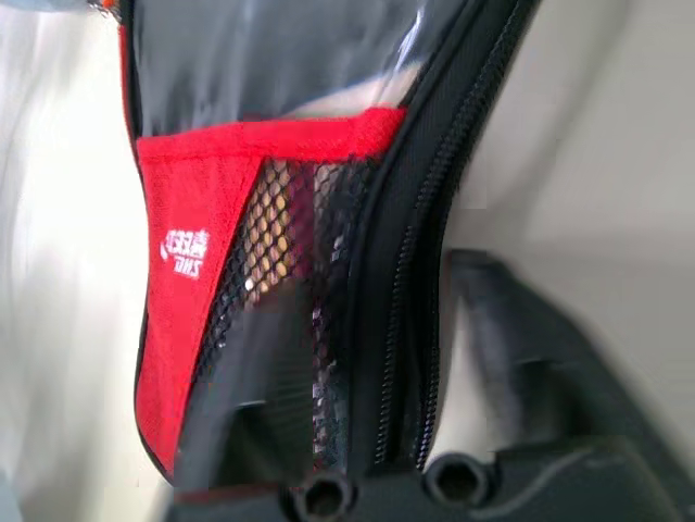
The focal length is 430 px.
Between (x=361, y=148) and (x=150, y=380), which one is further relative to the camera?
(x=150, y=380)

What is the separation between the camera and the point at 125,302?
203mm

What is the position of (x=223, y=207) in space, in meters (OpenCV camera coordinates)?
(-0.036, -0.016, 0.132)

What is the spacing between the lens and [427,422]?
104 millimetres

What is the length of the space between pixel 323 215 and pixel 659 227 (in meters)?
0.071

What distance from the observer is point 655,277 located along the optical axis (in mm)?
82

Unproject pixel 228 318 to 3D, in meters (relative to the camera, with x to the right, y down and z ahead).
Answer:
(-0.034, 0.017, 0.130)

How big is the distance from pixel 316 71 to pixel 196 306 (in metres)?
0.083

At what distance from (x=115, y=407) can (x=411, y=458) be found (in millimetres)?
154

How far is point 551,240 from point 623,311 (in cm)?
1.9

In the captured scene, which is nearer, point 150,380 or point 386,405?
point 386,405

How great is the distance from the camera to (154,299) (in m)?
0.162

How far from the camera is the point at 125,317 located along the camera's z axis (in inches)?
7.93

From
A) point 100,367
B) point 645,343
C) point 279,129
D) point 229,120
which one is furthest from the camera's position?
point 100,367

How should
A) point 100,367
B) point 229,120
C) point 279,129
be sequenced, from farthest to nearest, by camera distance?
point 100,367, point 229,120, point 279,129

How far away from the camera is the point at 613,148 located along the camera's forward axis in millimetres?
88

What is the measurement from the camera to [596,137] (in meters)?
0.089

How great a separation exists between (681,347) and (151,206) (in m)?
0.163

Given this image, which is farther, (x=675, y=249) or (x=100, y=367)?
(x=100, y=367)

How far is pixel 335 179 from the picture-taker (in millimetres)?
103

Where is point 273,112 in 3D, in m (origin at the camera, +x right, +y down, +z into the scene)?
(-0.022, -0.047, 0.135)

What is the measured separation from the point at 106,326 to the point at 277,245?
0.140 meters

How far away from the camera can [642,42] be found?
3.41 inches
